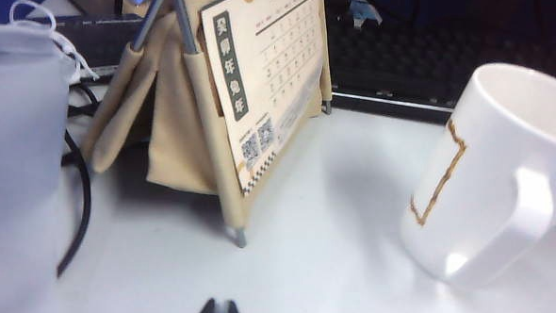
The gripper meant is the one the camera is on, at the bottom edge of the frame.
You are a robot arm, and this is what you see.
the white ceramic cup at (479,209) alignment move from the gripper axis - Right 127 mm / down 71 mm.
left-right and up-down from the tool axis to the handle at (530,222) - Right 132 mm / down 53 mm.
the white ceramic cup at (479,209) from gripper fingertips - 191 mm.
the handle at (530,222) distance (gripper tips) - 169 mm.
